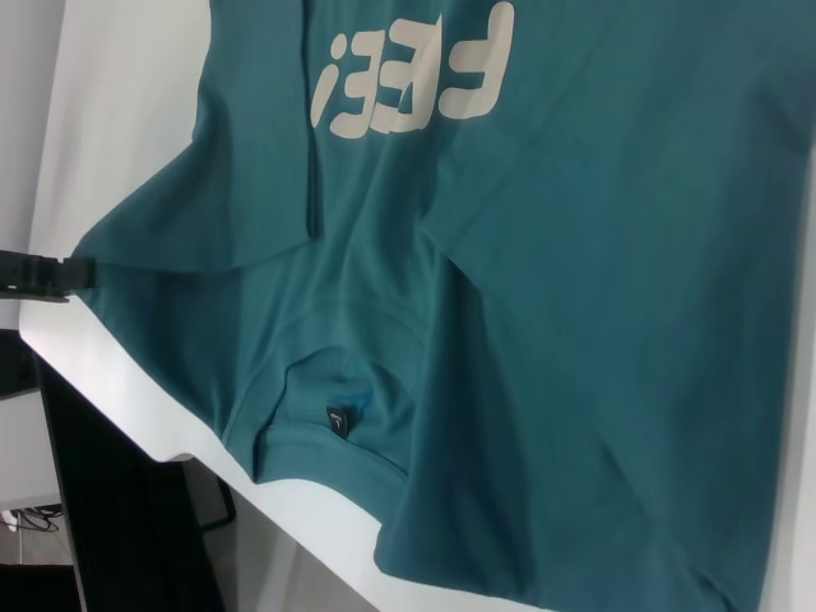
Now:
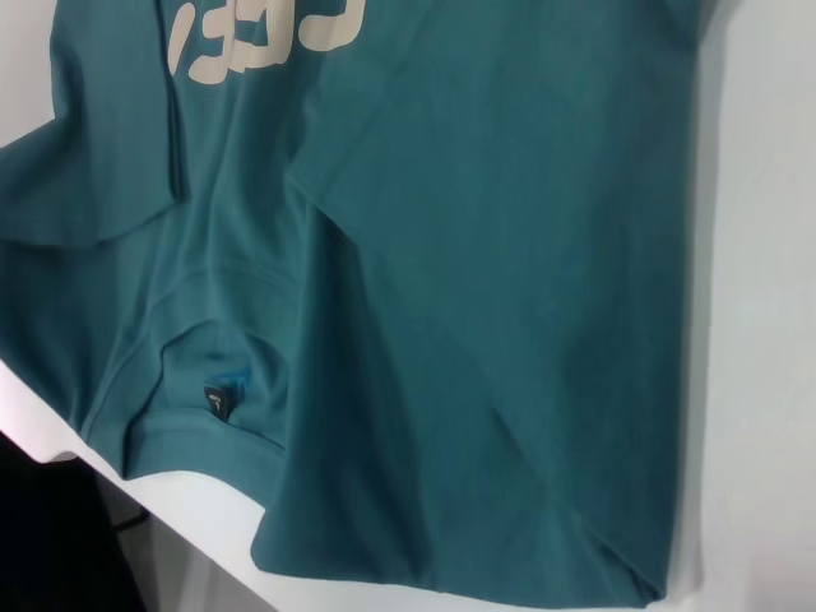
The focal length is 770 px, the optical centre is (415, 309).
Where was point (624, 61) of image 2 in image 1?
[743, 156]
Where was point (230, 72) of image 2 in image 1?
[370, 130]
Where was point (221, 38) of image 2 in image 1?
[362, 99]
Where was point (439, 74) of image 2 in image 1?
[568, 150]
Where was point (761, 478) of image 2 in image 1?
out of view
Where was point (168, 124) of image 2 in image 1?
[308, 170]
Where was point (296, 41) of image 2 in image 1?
[436, 109]
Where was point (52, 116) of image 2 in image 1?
[195, 153]
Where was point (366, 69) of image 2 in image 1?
[499, 139]
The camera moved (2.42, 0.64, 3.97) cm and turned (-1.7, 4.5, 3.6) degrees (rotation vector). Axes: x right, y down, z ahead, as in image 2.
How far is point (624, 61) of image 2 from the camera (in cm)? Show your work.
Same point in image 1: (743, 156)
Lens distortion: small
Without the rotation = (743, 156) rotated by (1.7, -4.5, -3.6) degrees = (665, 119)
Disparity in y = 119 - 61 = 58 px
Pixels from centre = 119 - 309 = -190 px
Depth = (focal length · move down - pixels from centre · move ahead) / disparity = (770 · 0.64 - (-190) · 3.97) / 58 = (492.8 - (-754.3)) / 58 = 1247.1 / 58 = 21.5 cm
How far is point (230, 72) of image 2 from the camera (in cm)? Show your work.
Same point in image 1: (370, 130)
Lens distortion: small
Without the rotation = (370, 130) rotated by (1.7, -4.5, -3.6) degrees = (296, 109)
Disparity in x = 296 - 230 = 66 px
Pixels from centre = 296 - 415 = -119 px
Depth = (focal length · move right - pixels from centre · move ahead) / disparity = (770 · 2.42 - (-119) · 3.97) / 66 = (1863.4 - (-472.43)) / 66 = 2335.83 / 66 = 35.4 cm
